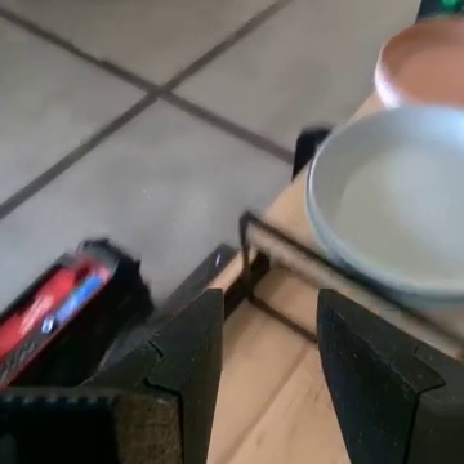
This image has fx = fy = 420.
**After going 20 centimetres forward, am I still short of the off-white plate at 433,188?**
Yes.

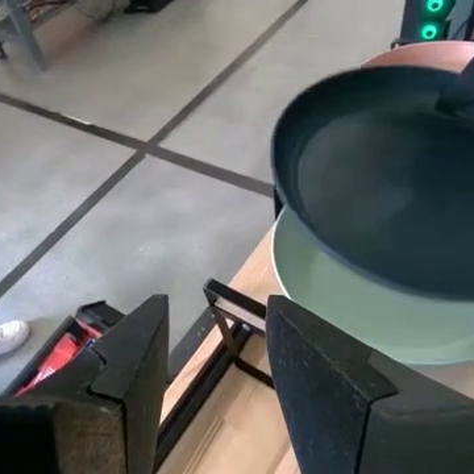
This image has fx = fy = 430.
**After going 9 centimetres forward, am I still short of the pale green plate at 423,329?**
Yes.

